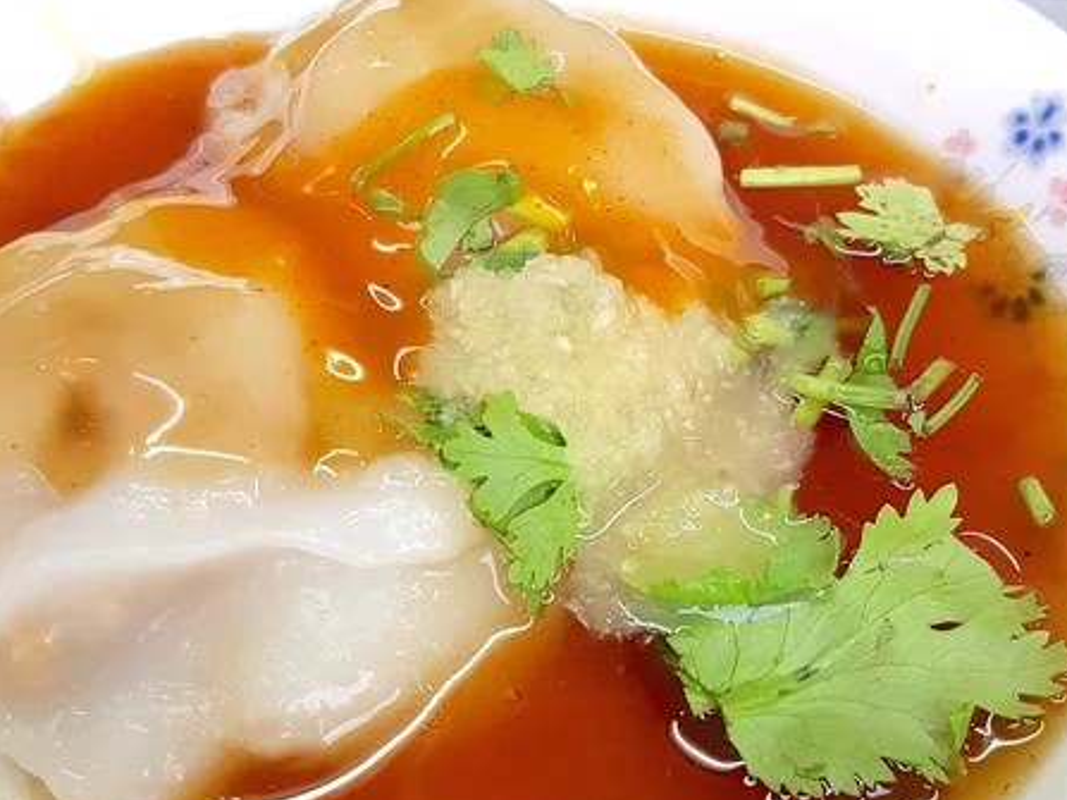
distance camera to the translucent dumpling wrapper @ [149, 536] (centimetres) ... 19.6
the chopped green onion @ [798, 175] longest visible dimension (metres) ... 0.015
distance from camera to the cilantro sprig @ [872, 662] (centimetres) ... 19.7
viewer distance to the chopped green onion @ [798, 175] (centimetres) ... 24.6
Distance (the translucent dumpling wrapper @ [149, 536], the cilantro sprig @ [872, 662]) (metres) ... 0.070
